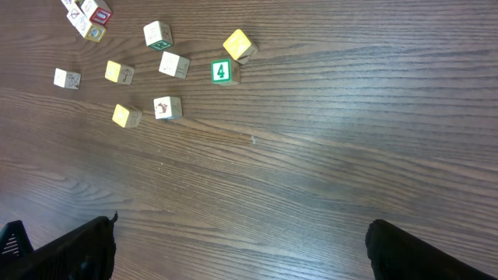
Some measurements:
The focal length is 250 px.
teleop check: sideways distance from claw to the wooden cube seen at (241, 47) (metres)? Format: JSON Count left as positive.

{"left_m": 0.009}

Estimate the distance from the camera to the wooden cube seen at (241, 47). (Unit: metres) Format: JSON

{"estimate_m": 0.324}

